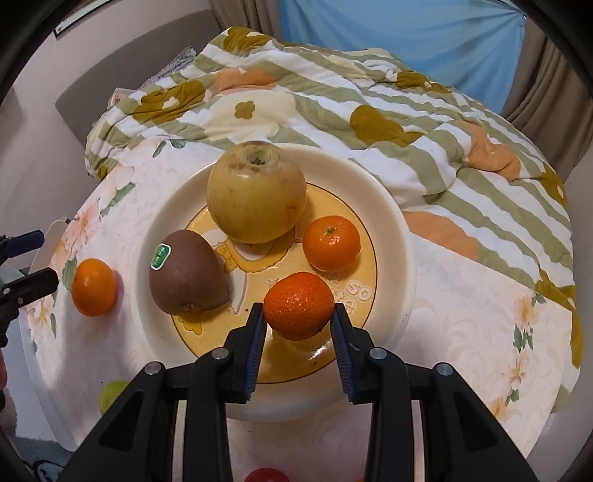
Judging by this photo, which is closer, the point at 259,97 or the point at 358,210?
the point at 358,210

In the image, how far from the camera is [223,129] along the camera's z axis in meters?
0.56

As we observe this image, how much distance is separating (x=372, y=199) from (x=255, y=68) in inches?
29.75

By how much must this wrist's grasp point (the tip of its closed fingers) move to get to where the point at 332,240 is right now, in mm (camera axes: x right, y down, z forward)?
(20, -44, 6)

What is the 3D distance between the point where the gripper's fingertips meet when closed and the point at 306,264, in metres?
0.04

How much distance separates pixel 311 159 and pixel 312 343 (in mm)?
140

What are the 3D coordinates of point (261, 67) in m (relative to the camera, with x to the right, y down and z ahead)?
(-0.123, -0.629, 0.575)

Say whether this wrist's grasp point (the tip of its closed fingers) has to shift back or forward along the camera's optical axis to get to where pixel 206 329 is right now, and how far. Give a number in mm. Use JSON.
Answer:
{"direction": "forward", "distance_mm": 20}

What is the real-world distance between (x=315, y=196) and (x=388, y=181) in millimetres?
230

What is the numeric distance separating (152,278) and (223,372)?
0.09 m

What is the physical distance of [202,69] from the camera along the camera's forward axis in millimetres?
691

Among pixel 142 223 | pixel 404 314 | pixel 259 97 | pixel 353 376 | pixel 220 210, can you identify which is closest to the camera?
pixel 353 376

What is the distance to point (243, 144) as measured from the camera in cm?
13.9

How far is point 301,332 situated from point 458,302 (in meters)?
0.13

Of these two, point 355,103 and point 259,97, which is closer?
point 355,103

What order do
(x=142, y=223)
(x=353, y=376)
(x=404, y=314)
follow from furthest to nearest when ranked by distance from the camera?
(x=142, y=223), (x=404, y=314), (x=353, y=376)

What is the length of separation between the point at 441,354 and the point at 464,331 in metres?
0.03

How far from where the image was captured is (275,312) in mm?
103

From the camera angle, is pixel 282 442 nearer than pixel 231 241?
Yes

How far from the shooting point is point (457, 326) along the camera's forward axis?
5.32 inches

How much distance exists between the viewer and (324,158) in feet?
0.56

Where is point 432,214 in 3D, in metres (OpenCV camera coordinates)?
(0.246, -0.070, 0.358)

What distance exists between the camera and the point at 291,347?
0.14m

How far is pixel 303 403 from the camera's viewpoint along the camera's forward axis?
10.2 cm

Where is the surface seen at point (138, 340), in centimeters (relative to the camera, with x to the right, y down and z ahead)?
(-14.0, 7.7, 15.4)

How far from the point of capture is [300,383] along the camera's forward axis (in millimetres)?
123

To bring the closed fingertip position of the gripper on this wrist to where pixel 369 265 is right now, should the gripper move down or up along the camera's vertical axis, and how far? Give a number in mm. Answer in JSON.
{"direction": "up", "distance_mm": 28}
